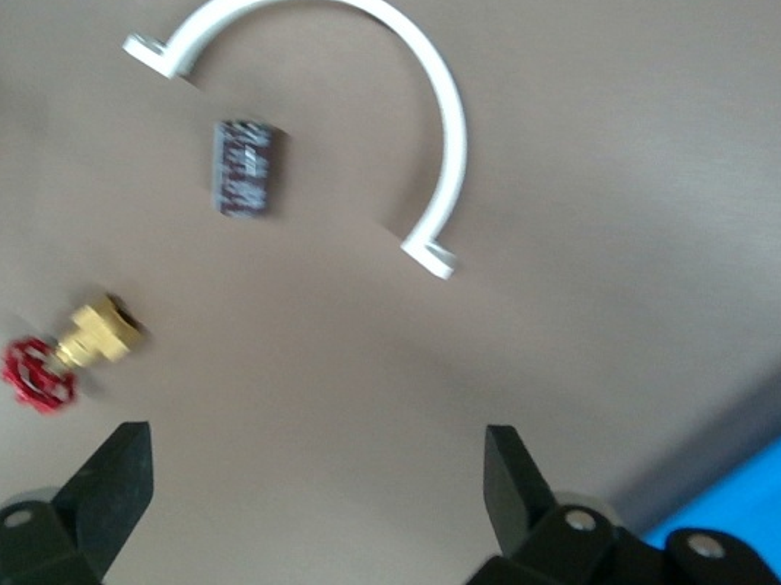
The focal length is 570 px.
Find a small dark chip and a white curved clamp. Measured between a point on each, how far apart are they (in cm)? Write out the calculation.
Small dark chip: pixel (250, 167), depth ≈ 28.7 cm
White curved clamp: pixel (405, 32), depth ≈ 26.0 cm
Offset in the image plane ≈ 9.6 cm
Depth offset = 28.7 − 26.0 = 2.7 cm
Straight-line distance = √(offset in the image plane² + depth offset²) = √(9.6² + 2.7²) = 10.0 cm
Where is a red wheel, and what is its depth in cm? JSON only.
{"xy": [37, 377], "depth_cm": 34.2}
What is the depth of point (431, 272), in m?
0.322
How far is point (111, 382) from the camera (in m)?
0.375
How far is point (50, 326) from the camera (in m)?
0.366
